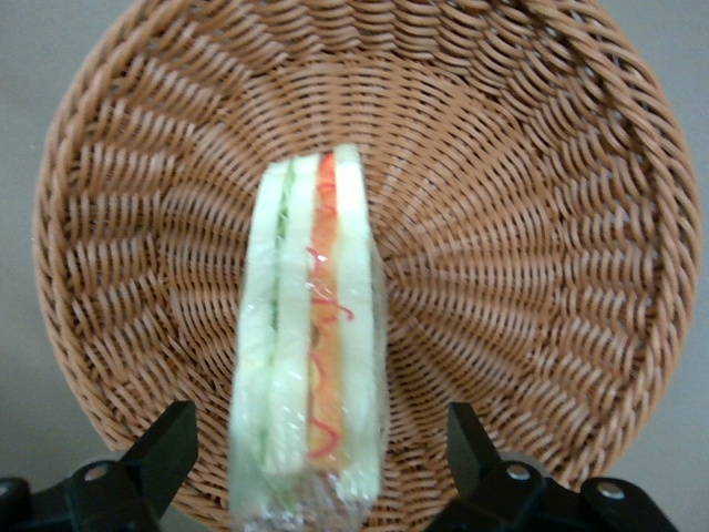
> Between the spot at pixel (x=465, y=437) and the spot at pixel (x=212, y=330), which is at greater depth? Use a full sentence.
As for the spot at pixel (x=465, y=437) and the spot at pixel (x=212, y=330), the farther away is the spot at pixel (x=212, y=330).
> From the camera, how far is the round reddish-brown woven wicker basket at (x=531, y=222) in millimetres? Use a full sentence.
Seen from the camera, the round reddish-brown woven wicker basket at (x=531, y=222) lies at a depth of 218 mm.
> what depth is the spot at pixel (x=586, y=85) at
[millimetres] Use a full sentence.
The spot at pixel (x=586, y=85) lies at roughly 173 mm from the camera.
> Estimate the camera's range to the spot at pixel (x=438, y=328). [millimetres] Use a full sentence.
The camera is separated from the spot at pixel (x=438, y=328) by 231 mm.
